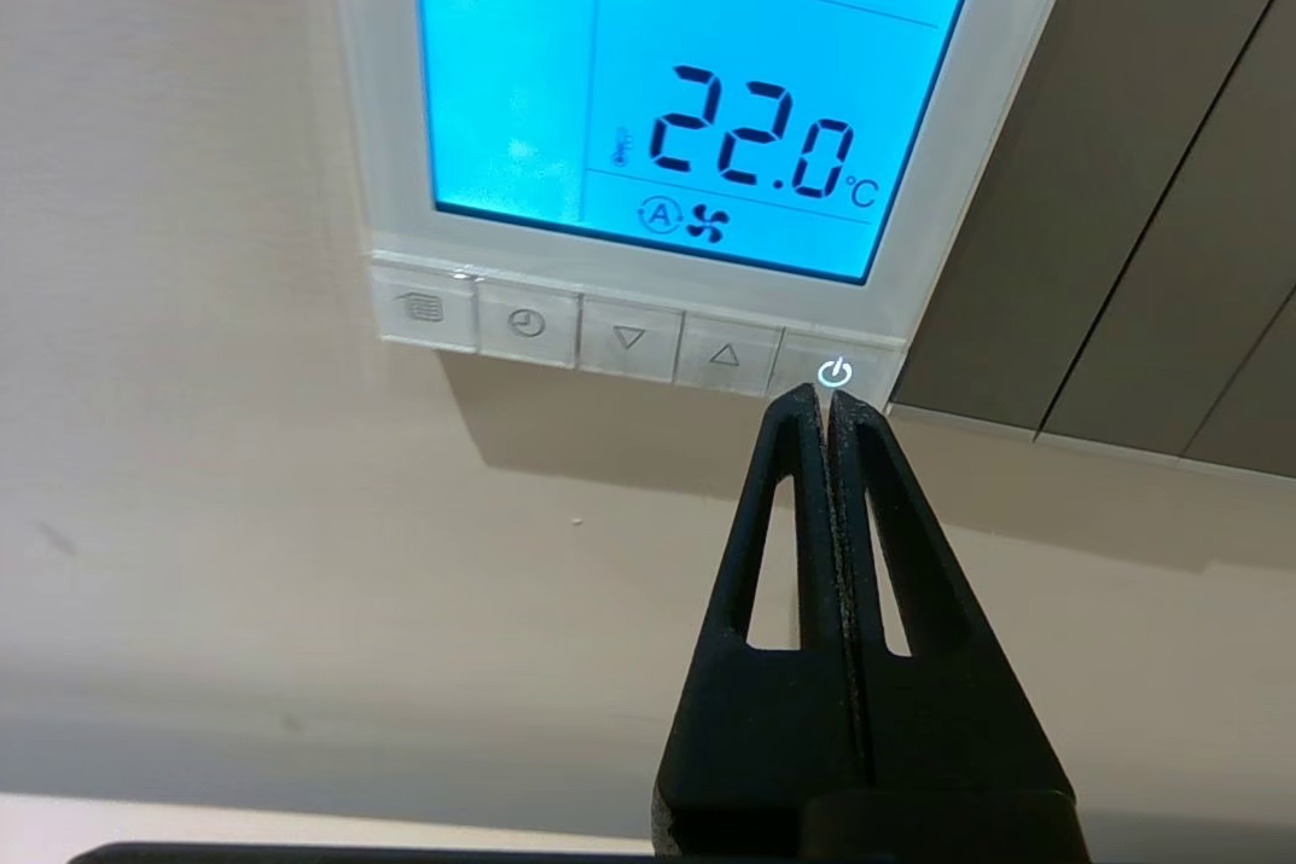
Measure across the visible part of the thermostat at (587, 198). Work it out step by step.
Physical size ~ 8.5 cm
Endpoints: (365, 198), (969, 198)
Apparent size = 969 - 365 = 604 px
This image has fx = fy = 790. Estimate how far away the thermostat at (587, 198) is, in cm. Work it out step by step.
Depth = focal length * physical size / apparent size = 790 * 8.5 / 604 = 11.1 cm
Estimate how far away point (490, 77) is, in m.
0.099
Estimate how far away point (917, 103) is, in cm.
10.2
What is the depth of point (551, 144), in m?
0.105
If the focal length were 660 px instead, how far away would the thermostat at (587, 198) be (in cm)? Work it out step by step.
Depth = focal length * physical size / apparent size = 660 * 8.5 / 604 = 9.3 cm
